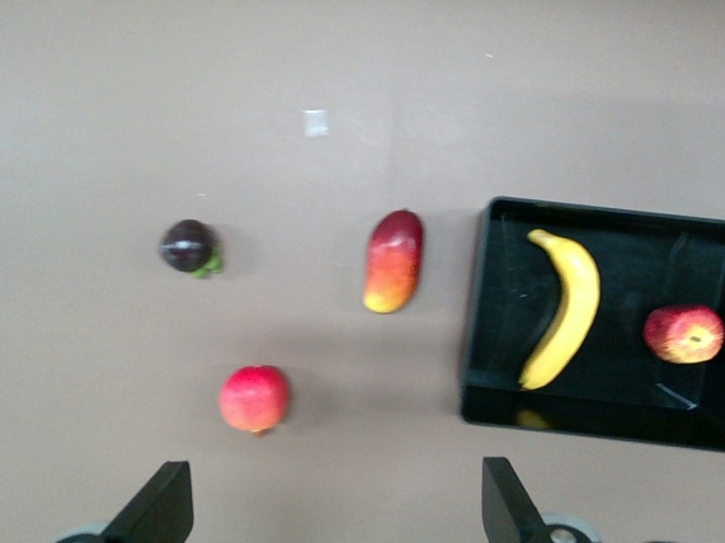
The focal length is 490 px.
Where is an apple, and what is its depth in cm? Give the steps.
Pixel: (681, 333)
Edges: (683, 305), (683, 363)
Apparent size = 363 - 305 = 58 px
Physical size ~ 6.5 cm
Depth = focal length * physical size / apparent size = 490 * 6.5 / 58 = 54.9 cm
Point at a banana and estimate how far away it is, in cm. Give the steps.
Pixel: (577, 269)
Edges: (557, 375), (565, 237)
Apparent size = sqrt((565 - 557)**2 + (375 - 237)**2) = 138 px
Physical size ~ 16.1 cm
Depth = focal length * physical size / apparent size = 490 * 16.1 / 138 = 57.2 cm
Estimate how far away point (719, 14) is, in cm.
54.6
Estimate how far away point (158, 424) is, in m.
0.648
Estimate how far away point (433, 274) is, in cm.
60.3
